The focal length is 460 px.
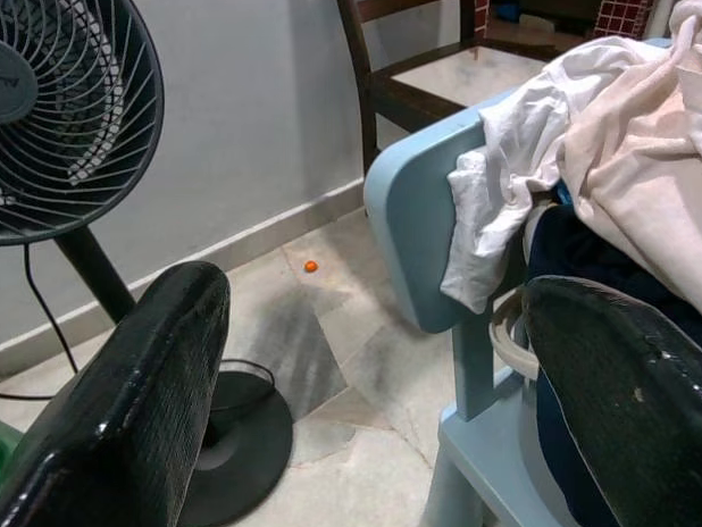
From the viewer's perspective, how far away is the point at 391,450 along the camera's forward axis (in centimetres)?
86.2

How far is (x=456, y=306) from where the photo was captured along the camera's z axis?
40.8 centimetres

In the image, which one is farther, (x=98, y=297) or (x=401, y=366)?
(x=401, y=366)

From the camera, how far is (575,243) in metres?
0.28

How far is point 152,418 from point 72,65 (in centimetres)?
41.8

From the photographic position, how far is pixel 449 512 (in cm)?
68.3

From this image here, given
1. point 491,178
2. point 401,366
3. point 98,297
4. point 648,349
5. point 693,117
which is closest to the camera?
point 648,349

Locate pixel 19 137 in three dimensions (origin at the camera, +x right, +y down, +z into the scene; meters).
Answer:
(-0.267, -0.101, 0.364)

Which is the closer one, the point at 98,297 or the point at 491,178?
the point at 491,178

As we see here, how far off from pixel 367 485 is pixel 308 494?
107 mm

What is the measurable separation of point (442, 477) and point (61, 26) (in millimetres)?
666

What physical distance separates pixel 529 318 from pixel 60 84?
422 millimetres

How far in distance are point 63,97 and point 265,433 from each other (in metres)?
0.69

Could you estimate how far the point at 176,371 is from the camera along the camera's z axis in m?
0.07

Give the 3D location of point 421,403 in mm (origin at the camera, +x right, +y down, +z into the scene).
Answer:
(142, 281, 918)

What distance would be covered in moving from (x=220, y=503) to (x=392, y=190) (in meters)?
0.72

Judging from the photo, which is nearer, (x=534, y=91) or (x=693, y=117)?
(x=693, y=117)

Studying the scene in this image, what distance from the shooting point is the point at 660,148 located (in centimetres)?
23.0

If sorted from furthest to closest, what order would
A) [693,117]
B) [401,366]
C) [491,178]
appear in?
1. [401,366]
2. [491,178]
3. [693,117]

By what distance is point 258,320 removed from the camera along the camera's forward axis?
1.10 meters

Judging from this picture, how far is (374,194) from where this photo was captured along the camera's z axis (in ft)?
1.10

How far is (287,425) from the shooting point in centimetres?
89.2

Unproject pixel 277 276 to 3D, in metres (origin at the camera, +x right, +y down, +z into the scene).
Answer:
(-0.193, 0.035, 1.206)
